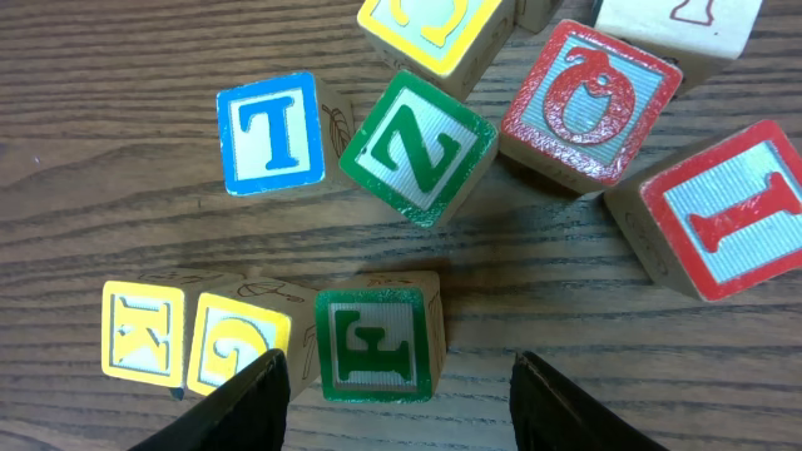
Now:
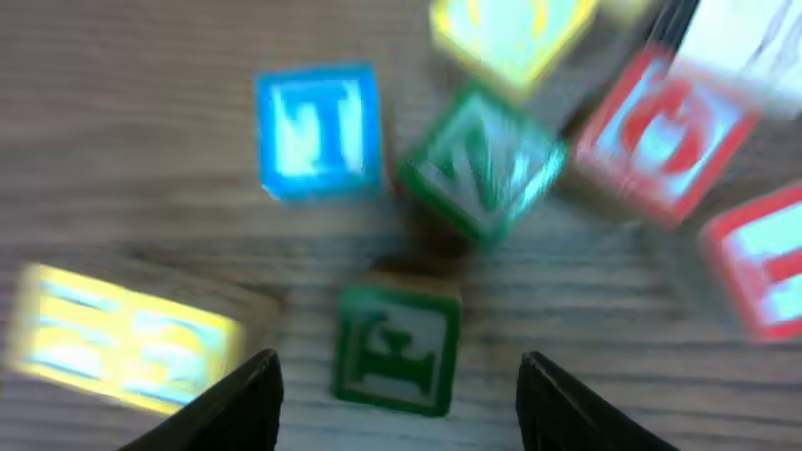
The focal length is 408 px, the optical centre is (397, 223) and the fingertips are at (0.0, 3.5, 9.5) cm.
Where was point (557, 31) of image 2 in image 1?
[474, 22]
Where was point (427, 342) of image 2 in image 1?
[399, 333]
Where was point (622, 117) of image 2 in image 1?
[542, 94]
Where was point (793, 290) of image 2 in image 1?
[727, 251]
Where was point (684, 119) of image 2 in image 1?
[606, 88]
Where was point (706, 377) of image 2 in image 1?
[678, 345]
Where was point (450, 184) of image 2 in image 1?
[390, 176]
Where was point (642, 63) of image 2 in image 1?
[560, 37]
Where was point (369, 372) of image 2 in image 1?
[352, 369]
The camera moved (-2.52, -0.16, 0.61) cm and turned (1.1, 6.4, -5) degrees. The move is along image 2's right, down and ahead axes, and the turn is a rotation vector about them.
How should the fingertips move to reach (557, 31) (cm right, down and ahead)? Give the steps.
In image 1: (474, 22)
Lens distortion: small
With the camera's turn undone = (474, 22) rotated by (-1.1, -6.4, 5) degrees = (444, 40)
Parallax in x = 444 - 557 = -113 px
Pixels from centre = 444 - 397 = 47 px
Depth = (focal length · move right - pixels from centre · move ahead) / parallax = (408 · (-2.52) - 47 · 0.61) / (-113) = (-1028.16 - 28.67) / (-113) = -1056.83 / (-113) = 9.4 cm
Right of the camera = (x - centre x) · depth / focal length = (557 - 397) · 9.4 / 408 = 3.7 cm
Down from the camera = (y - centre y) · depth / focal length = (31 - 223) · 9.4 / 408 = -4.4 cm
From the fingertips = (right, down, depth) - fingertips = (3.7, -4.4, 9.4) - (0.0, 3.5, 9.5) = (3.7, -7.9, -0.1) cm
Between the fingers? no
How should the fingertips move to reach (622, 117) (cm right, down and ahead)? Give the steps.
In image 1: (542, 94)
Lens distortion: small
With the camera's turn undone = (542, 94) rotated by (-1.1, -6.4, 5) degrees = (502, 117)
Parallax in x = 502 - 622 = -120 px
Pixels from centre = 502 - 397 = 105 px
Depth = (focal length · move right - pixels from centre · move ahead) / parallax = (408 · (-2.52) - 105 · 0.61) / (-120) = (-1028.16 - 64.05) / (-120) = -1092.21 / (-120) = 9.1 cm
Right of the camera = (x - centre x) · depth / focal length = (622 - 397) · 9.1 / 408 = 5.0 cm
Down from the camera = (y - centre y) · depth / focal length = (117 - 223) · 9.1 / 408 = -2.4 cm
From the fingertips = (right, down, depth) - fingertips = (5.0, -2.4, 9.1) - (0.0, 3.5, 9.5) = (5.0, -5.9, -0.4) cm
Between the fingers? no
